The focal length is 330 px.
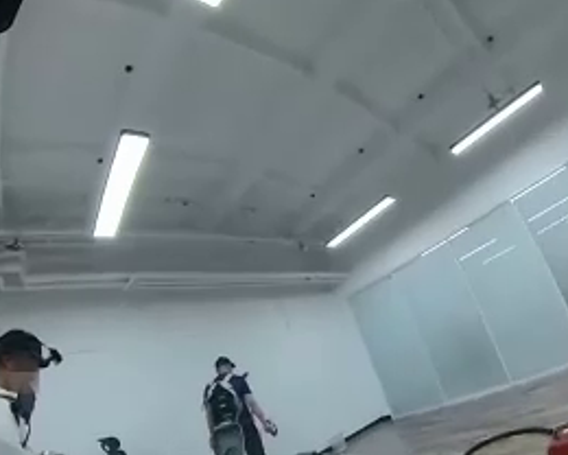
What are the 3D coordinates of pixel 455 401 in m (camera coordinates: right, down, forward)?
(2.763, 2.700, 4.351)

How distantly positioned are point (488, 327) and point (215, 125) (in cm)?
456.6

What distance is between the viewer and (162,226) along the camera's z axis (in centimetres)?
486.2

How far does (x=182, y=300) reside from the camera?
4564 mm

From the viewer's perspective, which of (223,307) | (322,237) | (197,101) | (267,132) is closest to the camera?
(197,101)

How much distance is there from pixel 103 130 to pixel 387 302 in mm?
4929

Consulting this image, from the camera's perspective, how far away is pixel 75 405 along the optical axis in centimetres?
302.3

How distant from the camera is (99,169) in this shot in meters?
3.55

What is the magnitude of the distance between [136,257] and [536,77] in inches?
237.16

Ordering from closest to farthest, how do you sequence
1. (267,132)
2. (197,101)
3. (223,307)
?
1. (197,101)
2. (267,132)
3. (223,307)

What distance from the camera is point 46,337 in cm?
330.2

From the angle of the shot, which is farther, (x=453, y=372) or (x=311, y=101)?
(x=453, y=372)

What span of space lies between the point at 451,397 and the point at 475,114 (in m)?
4.40

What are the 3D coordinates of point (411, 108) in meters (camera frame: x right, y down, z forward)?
(1.685, -1.669, 4.318)

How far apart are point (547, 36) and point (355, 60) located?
255.2 centimetres

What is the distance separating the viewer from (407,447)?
3080 mm

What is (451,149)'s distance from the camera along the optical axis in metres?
3.67

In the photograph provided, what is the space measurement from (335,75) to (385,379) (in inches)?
195.33

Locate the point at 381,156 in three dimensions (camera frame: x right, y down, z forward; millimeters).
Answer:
(1386, -1062, 4737)

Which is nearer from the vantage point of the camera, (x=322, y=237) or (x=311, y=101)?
(x=311, y=101)

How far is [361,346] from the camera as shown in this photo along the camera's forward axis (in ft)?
19.16

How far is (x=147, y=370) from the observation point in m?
3.71
